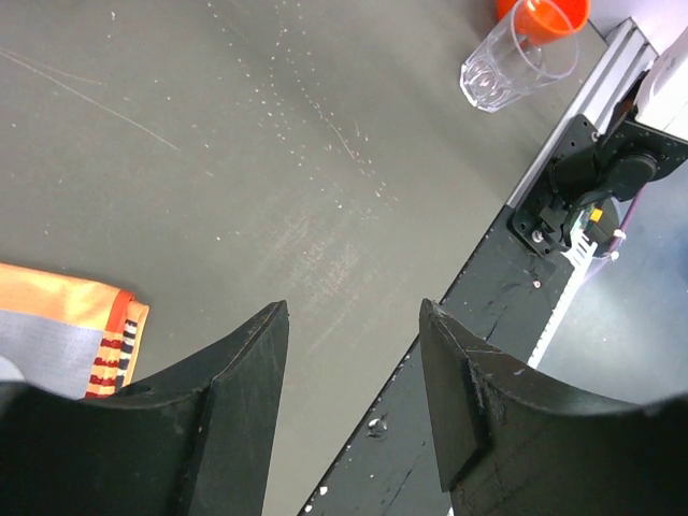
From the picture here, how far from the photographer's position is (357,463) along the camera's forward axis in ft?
1.16

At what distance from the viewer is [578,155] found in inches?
17.66

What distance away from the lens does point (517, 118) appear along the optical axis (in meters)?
0.49

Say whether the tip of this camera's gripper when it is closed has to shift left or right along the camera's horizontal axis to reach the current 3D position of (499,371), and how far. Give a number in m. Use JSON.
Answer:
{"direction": "right", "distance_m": 0.030}

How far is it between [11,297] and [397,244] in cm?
30.0

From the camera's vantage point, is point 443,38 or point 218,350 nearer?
point 218,350

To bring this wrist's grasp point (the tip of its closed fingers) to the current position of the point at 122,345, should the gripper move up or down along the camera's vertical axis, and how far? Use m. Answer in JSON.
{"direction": "down", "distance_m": 0.043}

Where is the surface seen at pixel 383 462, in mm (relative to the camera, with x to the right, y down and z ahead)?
(29, 176, 361)

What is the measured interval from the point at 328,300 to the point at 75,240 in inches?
7.80

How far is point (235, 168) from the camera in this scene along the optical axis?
1.161ft

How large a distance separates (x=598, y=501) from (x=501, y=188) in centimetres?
45.2

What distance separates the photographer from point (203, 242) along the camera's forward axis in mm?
335

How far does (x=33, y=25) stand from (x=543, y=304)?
0.52m

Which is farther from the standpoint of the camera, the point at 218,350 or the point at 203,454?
the point at 218,350

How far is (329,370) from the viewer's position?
359 mm

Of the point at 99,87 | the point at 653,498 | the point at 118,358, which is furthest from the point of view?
the point at 99,87

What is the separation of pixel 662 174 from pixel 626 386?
246 millimetres

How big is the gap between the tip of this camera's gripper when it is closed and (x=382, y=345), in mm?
241

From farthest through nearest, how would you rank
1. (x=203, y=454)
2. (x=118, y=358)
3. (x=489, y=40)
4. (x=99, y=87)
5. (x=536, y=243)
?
(x=536, y=243) → (x=489, y=40) → (x=99, y=87) → (x=118, y=358) → (x=203, y=454)

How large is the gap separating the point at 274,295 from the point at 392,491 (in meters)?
0.20

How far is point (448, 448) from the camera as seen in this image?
101 millimetres

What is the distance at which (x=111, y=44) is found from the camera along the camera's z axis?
330 mm

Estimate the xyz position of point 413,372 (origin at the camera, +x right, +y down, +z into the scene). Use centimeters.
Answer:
(5.9, 10.5, 38.6)

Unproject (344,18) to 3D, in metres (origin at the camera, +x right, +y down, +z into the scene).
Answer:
(-0.005, -0.241, 0.418)

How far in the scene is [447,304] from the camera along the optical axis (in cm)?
41.1

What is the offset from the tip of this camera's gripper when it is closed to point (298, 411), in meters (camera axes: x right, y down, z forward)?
(-0.043, 0.106, 0.194)
